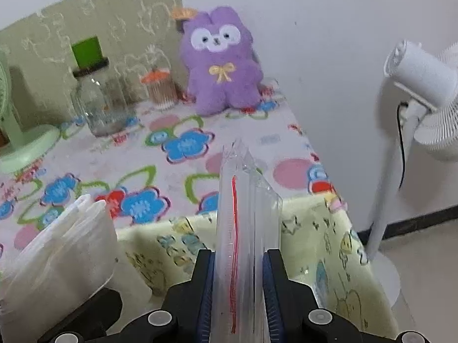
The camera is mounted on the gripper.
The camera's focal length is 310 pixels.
the plush rabbit seen at <216, 54> breadth - 4.8 inches
the plush rabbit seen at <216, 54> range from camera - 19.8 inches
